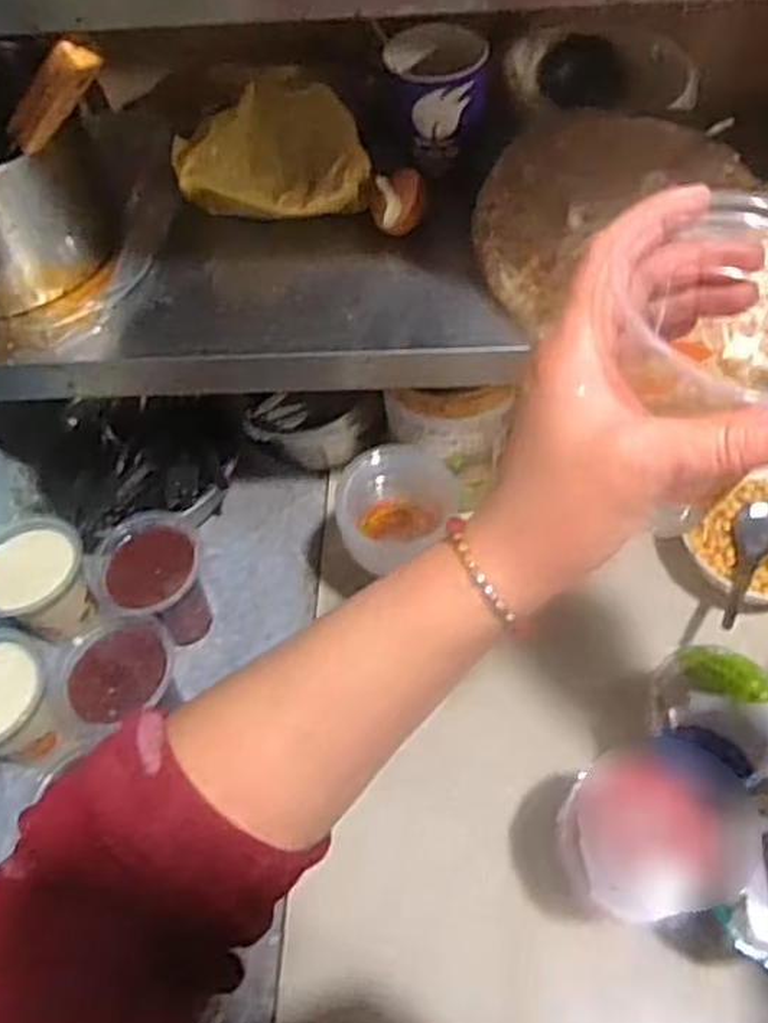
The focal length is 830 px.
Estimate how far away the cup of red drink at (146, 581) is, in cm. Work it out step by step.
Edges: (177, 519), (177, 645)
Real size: about 11.1 cm
Apparent size = 645 - 519 = 126 px
Depth = focal length * real size / apparent size = 830 * 11.1 / 126 = 73.1 cm
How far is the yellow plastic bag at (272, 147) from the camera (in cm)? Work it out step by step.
Edges: (171, 157), (370, 157)
Real size: about 16.0 cm
Apparent size = 370 - 171 = 199 px
Depth = focal length * real size / apparent size = 830 * 16.0 / 199 = 66.7 cm
